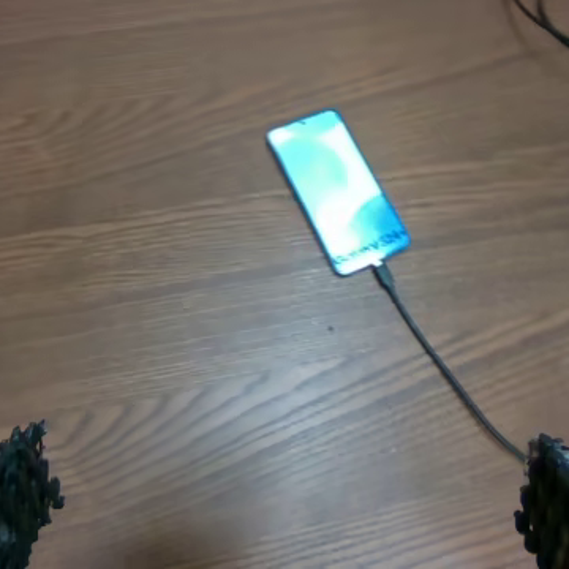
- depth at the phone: 18.2 inches.
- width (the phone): 2.9 inches.
